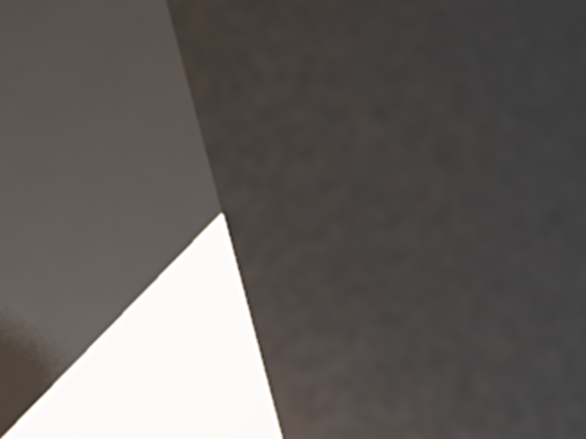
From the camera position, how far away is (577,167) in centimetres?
53.0

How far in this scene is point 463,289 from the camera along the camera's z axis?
62.2 cm

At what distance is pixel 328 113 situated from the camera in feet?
2.008

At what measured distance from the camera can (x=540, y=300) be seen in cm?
59.1

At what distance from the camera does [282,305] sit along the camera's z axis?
0.732 meters

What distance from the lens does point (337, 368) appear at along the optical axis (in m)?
0.732

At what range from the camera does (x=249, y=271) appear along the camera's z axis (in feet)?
2.406
